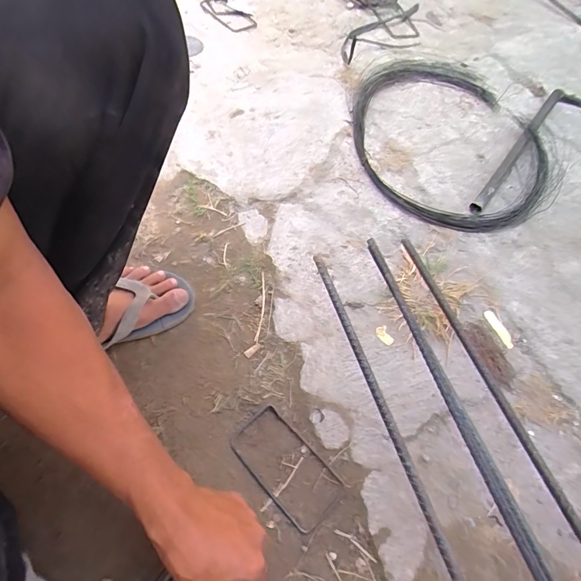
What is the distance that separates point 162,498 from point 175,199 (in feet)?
1.572

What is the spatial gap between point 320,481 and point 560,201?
663mm

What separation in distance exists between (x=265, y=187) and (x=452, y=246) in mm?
335

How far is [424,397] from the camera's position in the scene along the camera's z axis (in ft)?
1.649

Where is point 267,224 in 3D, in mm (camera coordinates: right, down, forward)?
(-39, -112, 623)

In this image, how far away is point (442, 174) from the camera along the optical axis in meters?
0.701

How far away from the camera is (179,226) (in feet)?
2.018

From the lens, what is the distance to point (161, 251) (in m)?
0.596

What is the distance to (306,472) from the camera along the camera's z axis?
459 millimetres

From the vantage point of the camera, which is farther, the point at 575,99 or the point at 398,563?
the point at 575,99

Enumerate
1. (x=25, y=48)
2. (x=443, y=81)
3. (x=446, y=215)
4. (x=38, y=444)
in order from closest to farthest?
1. (x=25, y=48)
2. (x=38, y=444)
3. (x=446, y=215)
4. (x=443, y=81)

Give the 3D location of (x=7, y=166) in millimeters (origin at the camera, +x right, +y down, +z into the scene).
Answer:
(-174, -76, 228)

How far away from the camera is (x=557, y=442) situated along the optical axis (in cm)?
48.7

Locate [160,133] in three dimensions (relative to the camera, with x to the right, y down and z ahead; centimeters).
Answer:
(-10.5, -12.7, 29.8)

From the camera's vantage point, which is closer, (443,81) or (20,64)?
(20,64)

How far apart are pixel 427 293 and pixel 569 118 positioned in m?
0.620

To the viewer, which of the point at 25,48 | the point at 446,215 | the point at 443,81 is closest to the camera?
the point at 25,48

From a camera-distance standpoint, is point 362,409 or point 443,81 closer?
point 362,409

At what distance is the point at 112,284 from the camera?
16.67 inches

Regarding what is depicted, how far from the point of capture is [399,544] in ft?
1.385

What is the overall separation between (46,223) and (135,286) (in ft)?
0.795

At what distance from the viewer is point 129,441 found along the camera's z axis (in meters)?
0.303

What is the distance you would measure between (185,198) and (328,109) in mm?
342
